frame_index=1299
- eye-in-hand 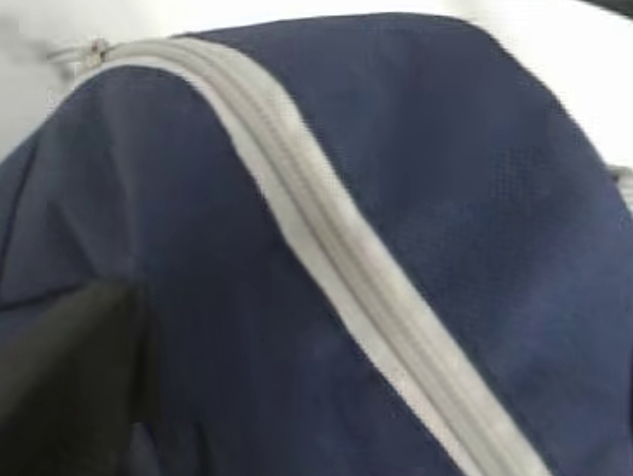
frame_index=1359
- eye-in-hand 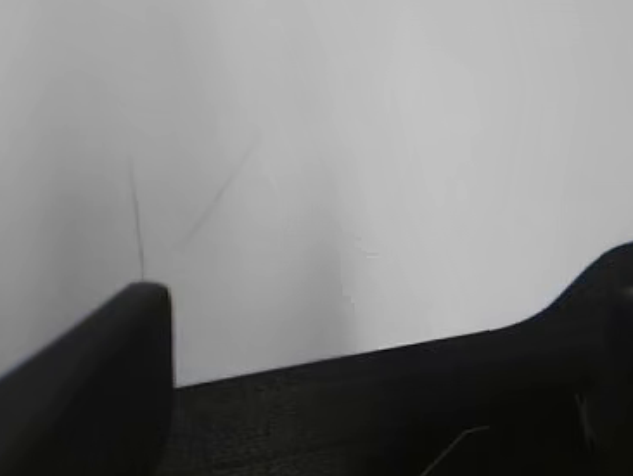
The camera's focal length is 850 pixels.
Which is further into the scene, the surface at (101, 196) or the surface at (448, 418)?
The surface at (448, 418).
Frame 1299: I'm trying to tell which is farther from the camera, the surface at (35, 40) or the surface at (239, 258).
The surface at (35, 40).
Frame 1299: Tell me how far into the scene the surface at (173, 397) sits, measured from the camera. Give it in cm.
12.3 cm.
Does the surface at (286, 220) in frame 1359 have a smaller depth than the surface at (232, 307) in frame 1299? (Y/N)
N.
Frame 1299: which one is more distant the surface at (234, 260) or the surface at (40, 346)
The surface at (234, 260).
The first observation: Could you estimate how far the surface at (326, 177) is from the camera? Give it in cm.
12.2 cm.
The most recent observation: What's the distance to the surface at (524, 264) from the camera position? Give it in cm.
33.2 cm.
